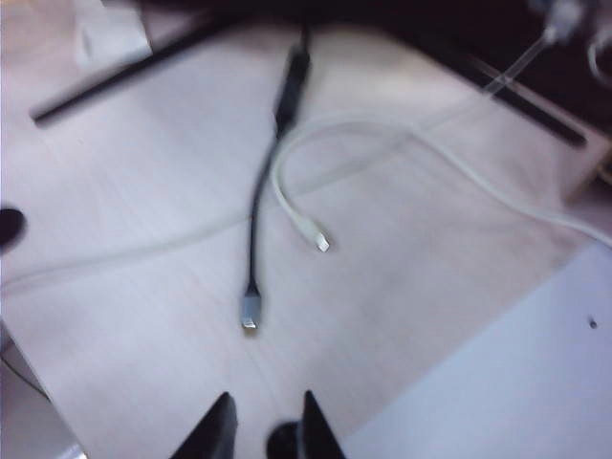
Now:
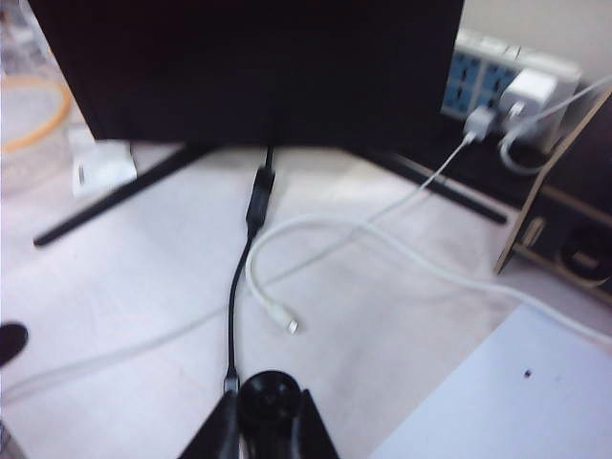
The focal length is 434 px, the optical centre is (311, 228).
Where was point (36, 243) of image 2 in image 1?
[36, 119]
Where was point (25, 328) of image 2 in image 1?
[23, 214]
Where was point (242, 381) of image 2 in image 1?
[263, 298]
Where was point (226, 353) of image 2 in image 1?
[246, 266]
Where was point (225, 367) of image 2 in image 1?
[245, 282]
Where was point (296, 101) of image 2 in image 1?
out of view
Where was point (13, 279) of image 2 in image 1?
[9, 159]
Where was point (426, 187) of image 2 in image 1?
[490, 92]
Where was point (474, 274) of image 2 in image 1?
[541, 203]
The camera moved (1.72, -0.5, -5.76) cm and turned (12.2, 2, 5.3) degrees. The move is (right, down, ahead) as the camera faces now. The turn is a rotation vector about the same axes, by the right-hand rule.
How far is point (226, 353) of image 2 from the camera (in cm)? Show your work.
In image 1: (246, 266)
Lens distortion: small
Corrected for the turn = (246, 266) rotated by (-12.2, -2, -5.3) degrees = (236, 370)
Disparity in y = 370 − 353 = 17 px
Pixels from centre = 370 − 228 = 142 px
Depth = (focal length × move down − pixels from centre × move ahead) ÷ disparity = (434 × (-0.5) − 142 × (-5.76)) ÷ 17 = (-217 − (-817.92)) ÷ 17 = 600.92 ÷ 17 = 35.3 cm
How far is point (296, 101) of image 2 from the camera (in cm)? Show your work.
In image 1: out of view, so can't triangulate
Depth ≈ 41.3 cm
